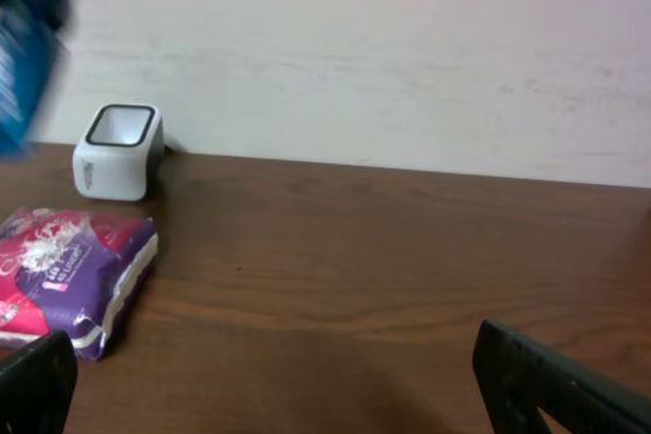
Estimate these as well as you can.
Prompt: Is the purple pack at pixel (49, 278) closer to the image's left edge than to its right edge?
Response: yes

Prompt: If this photo were rotated 180 degrees, which side would the blue pack at pixel (6, 87) be on, left or right?
Response: right

Prompt: If the purple pack at pixel (49, 278) were picked up and set down right beside the blue pack at pixel (6, 87), would it have moved mostly toward the camera or away from the camera?
Response: toward the camera

